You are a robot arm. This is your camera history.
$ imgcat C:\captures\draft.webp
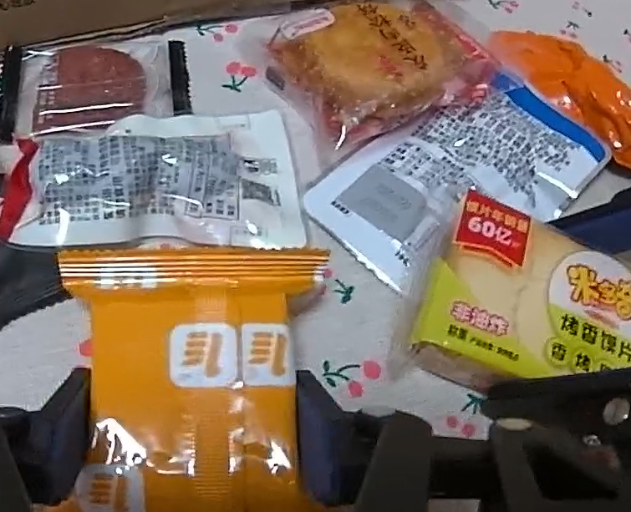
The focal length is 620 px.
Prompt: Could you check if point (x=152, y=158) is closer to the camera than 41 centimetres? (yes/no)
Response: yes

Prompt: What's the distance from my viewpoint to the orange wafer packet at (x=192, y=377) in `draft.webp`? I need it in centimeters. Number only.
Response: 13.7

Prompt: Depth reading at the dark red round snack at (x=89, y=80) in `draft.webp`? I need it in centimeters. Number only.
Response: 21.4

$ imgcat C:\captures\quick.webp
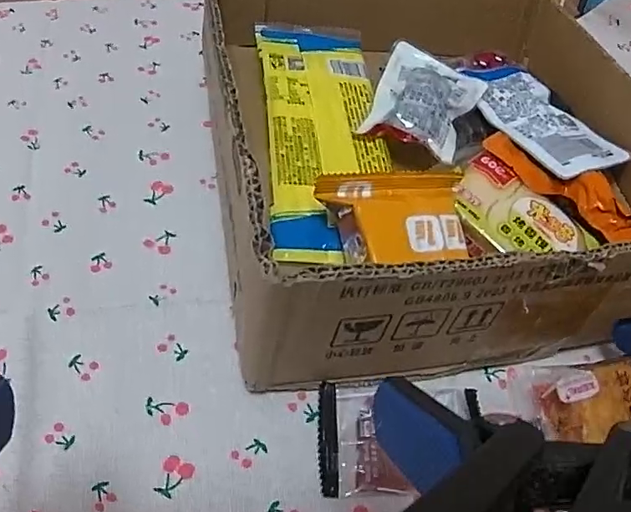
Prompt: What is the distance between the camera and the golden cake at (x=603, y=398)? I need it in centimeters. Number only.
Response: 25.1

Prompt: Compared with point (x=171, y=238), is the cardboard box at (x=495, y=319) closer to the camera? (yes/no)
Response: yes

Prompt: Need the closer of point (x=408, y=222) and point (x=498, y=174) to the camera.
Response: point (x=408, y=222)

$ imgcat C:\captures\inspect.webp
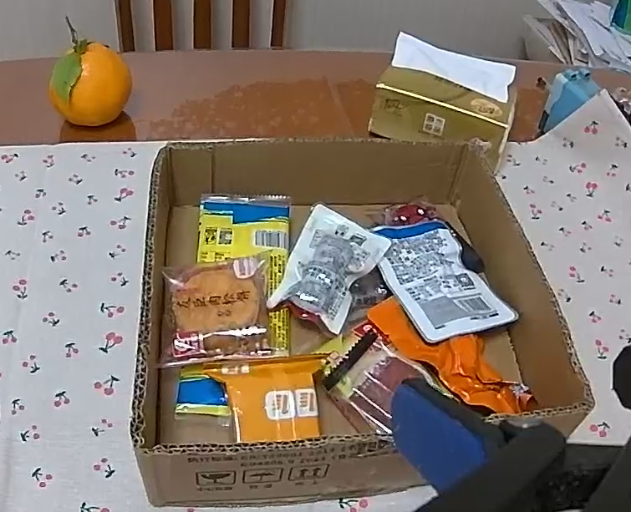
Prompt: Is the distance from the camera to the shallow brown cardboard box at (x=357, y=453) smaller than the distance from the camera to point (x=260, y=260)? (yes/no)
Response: yes

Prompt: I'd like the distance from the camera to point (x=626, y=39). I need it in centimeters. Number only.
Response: 115.1

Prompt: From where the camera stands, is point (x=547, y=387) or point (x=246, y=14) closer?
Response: point (x=547, y=387)

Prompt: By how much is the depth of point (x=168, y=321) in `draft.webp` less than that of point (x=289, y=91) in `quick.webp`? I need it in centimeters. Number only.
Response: 18.6

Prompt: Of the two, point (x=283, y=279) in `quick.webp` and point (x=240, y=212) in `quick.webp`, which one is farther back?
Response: point (x=240, y=212) in `quick.webp`

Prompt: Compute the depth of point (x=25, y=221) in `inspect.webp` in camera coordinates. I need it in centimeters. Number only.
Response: 46.5

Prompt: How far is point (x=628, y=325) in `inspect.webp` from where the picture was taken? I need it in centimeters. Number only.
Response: 46.8

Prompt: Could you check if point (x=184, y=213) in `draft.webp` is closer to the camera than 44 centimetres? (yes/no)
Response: yes

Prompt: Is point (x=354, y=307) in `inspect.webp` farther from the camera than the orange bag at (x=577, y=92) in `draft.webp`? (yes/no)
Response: yes

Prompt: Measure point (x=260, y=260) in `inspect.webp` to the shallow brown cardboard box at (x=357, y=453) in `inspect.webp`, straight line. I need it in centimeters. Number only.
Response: 14.3

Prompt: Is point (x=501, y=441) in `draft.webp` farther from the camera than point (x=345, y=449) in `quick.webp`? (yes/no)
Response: no

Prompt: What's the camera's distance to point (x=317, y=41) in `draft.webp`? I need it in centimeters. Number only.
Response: 22.0

